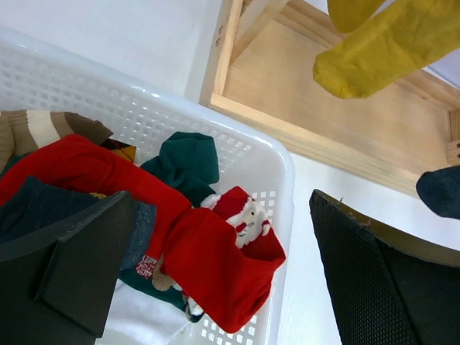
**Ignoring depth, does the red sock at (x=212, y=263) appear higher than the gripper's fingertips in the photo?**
Nope

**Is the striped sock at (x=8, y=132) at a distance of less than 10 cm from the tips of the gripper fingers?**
Nope

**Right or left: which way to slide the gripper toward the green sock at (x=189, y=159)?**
left

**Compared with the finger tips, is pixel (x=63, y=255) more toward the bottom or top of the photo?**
Bottom

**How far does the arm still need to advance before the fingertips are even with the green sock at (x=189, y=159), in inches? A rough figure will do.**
5

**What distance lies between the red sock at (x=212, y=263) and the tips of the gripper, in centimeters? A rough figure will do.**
15

